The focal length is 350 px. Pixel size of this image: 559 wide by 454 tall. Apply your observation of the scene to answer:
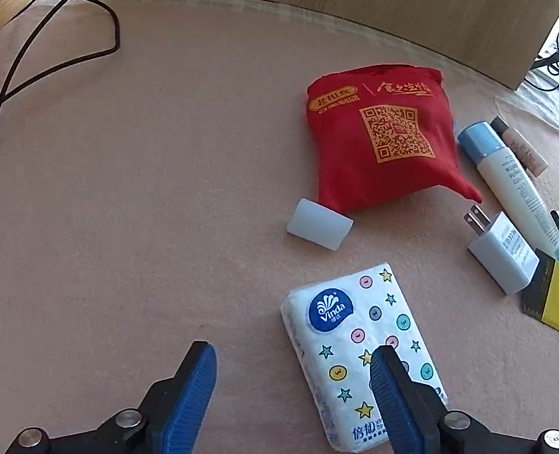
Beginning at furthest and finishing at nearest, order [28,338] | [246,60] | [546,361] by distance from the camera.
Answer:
1. [246,60]
2. [546,361]
3. [28,338]

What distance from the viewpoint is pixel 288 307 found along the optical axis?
0.481ft

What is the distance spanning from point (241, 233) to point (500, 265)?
0.538 feet

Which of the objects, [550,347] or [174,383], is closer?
[174,383]

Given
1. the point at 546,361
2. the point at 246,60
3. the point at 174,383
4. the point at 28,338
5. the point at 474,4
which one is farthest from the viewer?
the point at 474,4

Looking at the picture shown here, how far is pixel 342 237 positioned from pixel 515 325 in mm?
140

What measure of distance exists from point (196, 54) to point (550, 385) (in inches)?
14.33

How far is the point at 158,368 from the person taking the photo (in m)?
0.141

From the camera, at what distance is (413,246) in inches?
7.98

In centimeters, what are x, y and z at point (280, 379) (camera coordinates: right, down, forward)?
(0.0, 6.9, 15.0)

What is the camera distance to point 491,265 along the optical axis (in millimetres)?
200

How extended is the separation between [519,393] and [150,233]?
0.785ft

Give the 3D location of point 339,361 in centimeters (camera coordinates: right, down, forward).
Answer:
(2.4, 5.4, 13.4)

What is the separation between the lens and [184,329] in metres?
0.152

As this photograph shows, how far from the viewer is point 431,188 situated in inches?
9.11

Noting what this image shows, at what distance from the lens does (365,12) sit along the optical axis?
0.335 m

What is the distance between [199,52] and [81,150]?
0.421 ft

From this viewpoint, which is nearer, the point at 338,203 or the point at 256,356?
the point at 256,356

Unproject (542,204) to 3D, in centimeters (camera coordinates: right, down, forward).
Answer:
(20.7, -2.3, 22.3)

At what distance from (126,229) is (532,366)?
26.5 cm

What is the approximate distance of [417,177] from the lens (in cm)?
18.2

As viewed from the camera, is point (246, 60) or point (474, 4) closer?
point (246, 60)

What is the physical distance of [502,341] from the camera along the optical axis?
7.22 inches
